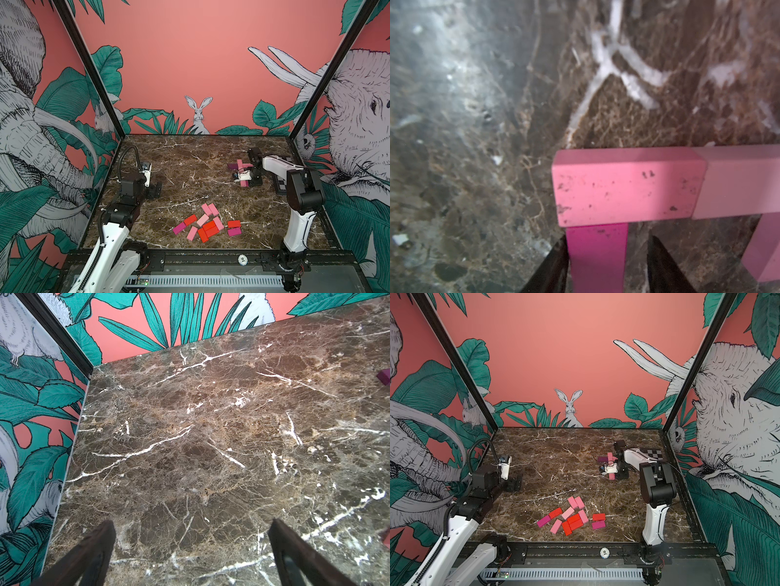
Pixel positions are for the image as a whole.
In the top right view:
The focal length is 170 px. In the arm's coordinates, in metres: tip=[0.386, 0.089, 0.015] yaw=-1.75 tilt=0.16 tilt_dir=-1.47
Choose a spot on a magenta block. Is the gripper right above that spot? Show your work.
Magenta block: pixel (596, 256)
Spot straight below the gripper: (607, 244)
Gap right in the picture ≈ -0.006 m
Gap up in the picture ≈ 0.007 m (measured in the arm's xy plane; from this camera angle, the point appears below the landing spot)
Picture right, in the arm's axes = (cos(yaw), sin(yaw)) = (cos(-1.75), sin(-1.75)) = (-0.178, -0.984)
Picture up, in the arm's axes = (-sin(yaw), cos(yaw)) = (0.984, -0.178)
Move = gap right * picture right + gap up * picture up = -0.006 * (-0.178, -0.984) + 0.007 * (0.984, -0.178) = (0.008, 0.005) m
Goal = tip + move = (0.386, 0.089) + (0.008, 0.005) = (0.394, 0.094) m
Distance to move = sqrt(0.008^2 + 0.005^2) = 0.009 m
Lined up (within 0.02 m)? 0.009 < 0.02, so yes
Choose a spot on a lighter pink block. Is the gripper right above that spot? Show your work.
Lighter pink block: pixel (760, 182)
Spot straight below the gripper: (607, 244)
Gap right in the picture ≈ 0.066 m
Gap up in the picture ≈ 0.043 m
Picture right, in the arm's axes = (cos(yaw), sin(yaw)) = (cos(-1.75), sin(-1.75)) = (-0.178, -0.984)
Picture up, in the arm's axes = (-sin(yaw), cos(yaw)) = (0.984, -0.178)
Move = gap right * picture right + gap up * picture up = 0.066 * (-0.178, -0.984) + 0.043 * (0.984, -0.178) = (0.031, -0.073) m
Goal = tip + move = (0.386, 0.089) + (0.031, -0.073) = (0.417, 0.016) m
Distance to move = sqrt(0.031^2 + (-0.073)^2) = 0.079 m
Lined up (within 0.02 m)? 0.079 >= 0.02, so no
